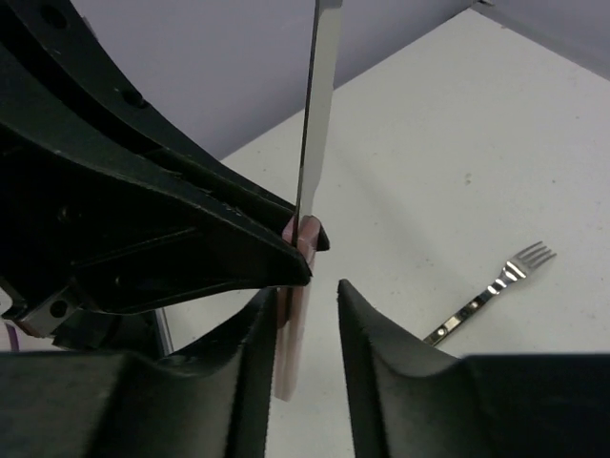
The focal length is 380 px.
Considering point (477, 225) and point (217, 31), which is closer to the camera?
point (477, 225)

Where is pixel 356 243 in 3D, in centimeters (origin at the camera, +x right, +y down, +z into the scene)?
(5.9, 1.2, 49.8)

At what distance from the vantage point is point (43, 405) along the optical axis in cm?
3.1

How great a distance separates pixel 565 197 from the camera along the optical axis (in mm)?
441

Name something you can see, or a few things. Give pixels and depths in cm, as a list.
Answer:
- metal fork [493,292]: 40.7 cm

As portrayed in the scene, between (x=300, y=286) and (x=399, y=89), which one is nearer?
(x=300, y=286)

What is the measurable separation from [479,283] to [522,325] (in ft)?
0.20

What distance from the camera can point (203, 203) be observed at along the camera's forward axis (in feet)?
0.35

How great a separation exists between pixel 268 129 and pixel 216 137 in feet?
0.33

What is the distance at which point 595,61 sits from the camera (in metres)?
0.53

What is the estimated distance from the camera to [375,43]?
2.264 feet

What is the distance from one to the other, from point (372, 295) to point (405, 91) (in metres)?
0.36

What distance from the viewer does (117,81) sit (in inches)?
4.88

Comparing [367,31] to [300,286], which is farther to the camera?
[367,31]

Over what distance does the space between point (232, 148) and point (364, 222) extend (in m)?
0.34

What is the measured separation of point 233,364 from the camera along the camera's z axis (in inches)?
2.73

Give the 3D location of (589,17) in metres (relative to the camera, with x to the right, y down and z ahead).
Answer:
(0.390, -0.306, 0.523)

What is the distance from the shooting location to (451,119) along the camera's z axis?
553 mm
